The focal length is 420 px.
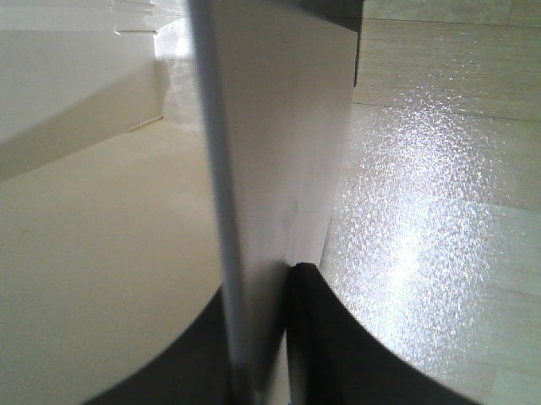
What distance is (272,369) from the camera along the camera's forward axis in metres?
0.10

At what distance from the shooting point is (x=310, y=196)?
15.3 cm

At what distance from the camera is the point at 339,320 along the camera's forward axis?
3.35 inches

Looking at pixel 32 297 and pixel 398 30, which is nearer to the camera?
pixel 32 297

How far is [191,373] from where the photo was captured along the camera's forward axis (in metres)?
0.07

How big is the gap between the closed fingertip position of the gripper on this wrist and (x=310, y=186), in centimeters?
4.5

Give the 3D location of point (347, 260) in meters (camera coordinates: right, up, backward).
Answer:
(0.128, -0.121, -0.709)

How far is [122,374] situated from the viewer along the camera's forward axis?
0.682ft

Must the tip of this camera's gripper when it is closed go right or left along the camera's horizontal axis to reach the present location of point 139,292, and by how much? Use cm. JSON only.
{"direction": "left", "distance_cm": 8.2}

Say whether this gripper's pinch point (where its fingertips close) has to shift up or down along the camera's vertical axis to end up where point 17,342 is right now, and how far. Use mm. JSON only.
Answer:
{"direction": "down", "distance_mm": 47}

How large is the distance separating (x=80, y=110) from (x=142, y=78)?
0.10 meters

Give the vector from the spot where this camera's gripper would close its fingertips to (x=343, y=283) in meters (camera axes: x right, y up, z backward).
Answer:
(0.121, -0.132, -0.596)

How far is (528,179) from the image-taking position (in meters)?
0.62

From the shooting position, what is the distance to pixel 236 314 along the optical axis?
88 millimetres

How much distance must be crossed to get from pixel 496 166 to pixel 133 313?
0.57 meters

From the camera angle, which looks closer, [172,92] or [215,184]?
[215,184]

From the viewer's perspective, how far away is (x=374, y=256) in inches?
27.35

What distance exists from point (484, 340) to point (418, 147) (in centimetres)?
32.0

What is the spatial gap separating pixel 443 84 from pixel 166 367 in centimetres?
65.7

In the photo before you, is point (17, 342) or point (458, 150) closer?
point (17, 342)

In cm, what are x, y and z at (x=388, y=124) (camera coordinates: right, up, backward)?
(18.4, 10.3, -66.5)

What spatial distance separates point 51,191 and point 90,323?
6.95 inches

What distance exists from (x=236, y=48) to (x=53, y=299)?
22.6cm

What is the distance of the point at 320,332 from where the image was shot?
0.08 meters

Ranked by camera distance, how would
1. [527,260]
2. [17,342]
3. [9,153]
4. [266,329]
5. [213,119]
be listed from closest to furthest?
1. [213,119]
2. [266,329]
3. [17,342]
4. [9,153]
5. [527,260]

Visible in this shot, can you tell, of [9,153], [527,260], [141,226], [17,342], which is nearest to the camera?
[17,342]

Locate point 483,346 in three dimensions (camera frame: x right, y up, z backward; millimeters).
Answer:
(330, -247, -661)
